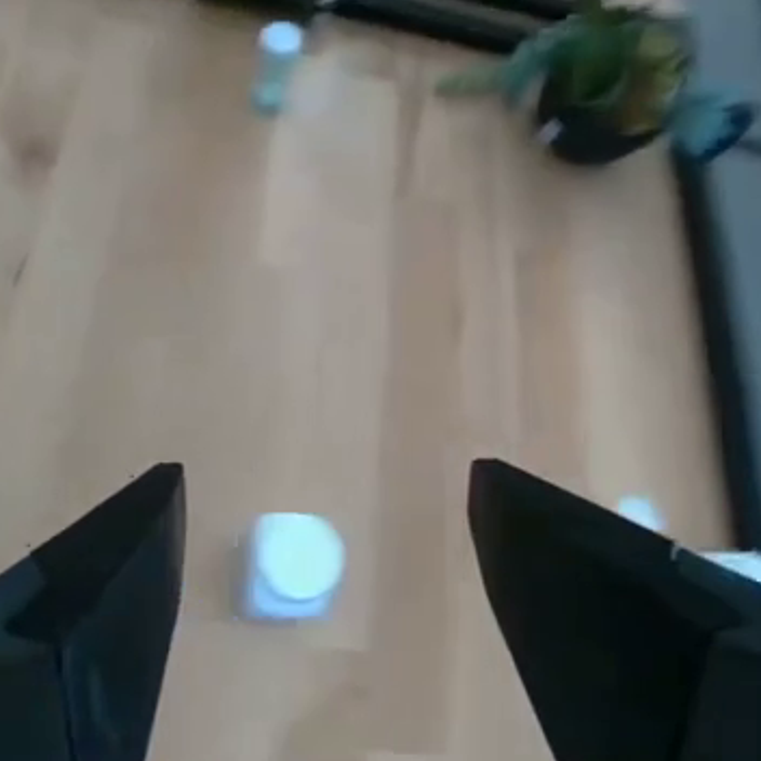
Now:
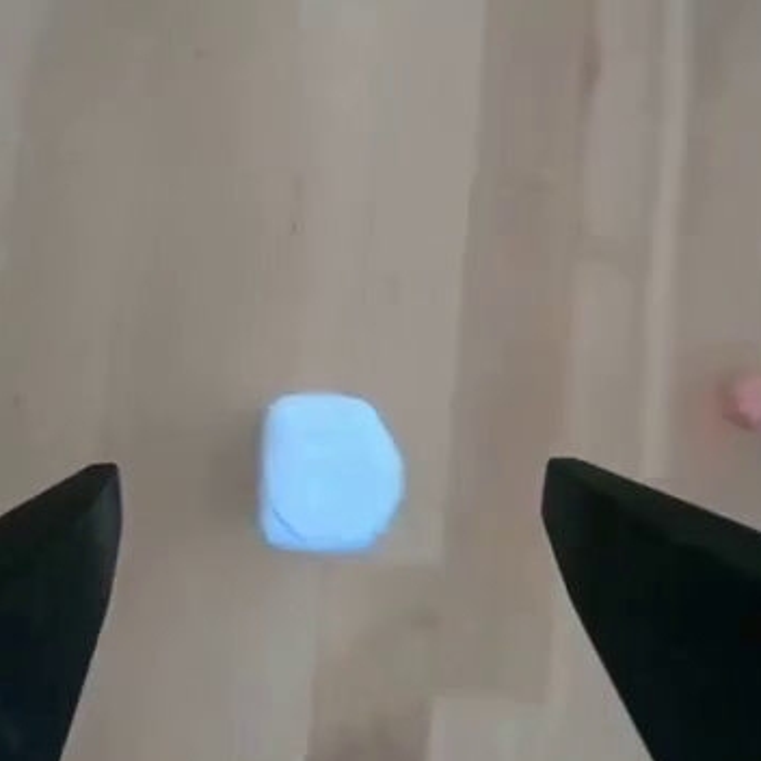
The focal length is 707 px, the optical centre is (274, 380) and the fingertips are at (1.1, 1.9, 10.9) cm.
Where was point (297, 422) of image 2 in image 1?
[280, 519]
